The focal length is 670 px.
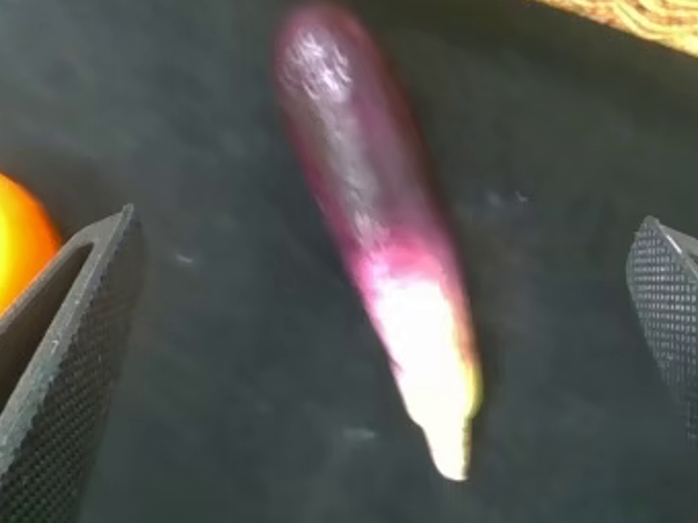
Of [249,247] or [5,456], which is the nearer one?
[5,456]

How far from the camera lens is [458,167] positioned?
0.823 ft

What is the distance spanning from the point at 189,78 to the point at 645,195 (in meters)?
0.179

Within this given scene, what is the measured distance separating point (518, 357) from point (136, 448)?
0.148 meters

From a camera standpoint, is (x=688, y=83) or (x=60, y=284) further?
(x=688, y=83)

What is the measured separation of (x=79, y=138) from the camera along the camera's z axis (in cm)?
26.6

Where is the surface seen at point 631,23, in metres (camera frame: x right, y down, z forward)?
(0.103, -0.087, 0.245)

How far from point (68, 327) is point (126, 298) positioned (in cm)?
2.1

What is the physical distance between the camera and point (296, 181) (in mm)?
256

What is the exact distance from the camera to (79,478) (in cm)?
9.4

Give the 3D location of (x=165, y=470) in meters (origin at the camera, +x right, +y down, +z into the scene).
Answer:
(-0.070, 0.080, 0.251)

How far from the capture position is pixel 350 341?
0.816 ft

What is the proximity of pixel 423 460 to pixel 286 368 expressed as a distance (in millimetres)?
61

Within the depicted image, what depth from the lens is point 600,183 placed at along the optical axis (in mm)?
246

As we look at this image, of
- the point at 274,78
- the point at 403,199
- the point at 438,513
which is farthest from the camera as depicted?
the point at 274,78

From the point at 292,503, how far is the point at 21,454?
18.2 cm

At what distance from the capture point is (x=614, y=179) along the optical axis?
0.806 ft

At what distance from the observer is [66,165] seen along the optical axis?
0.266 m

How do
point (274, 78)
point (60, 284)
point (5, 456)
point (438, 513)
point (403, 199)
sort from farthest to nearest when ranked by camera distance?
point (274, 78) → point (438, 513) → point (403, 199) → point (60, 284) → point (5, 456)

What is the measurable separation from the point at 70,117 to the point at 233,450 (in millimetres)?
147

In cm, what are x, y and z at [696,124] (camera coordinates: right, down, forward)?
(12.7, -5.0, 24.5)

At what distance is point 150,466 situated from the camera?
251 mm
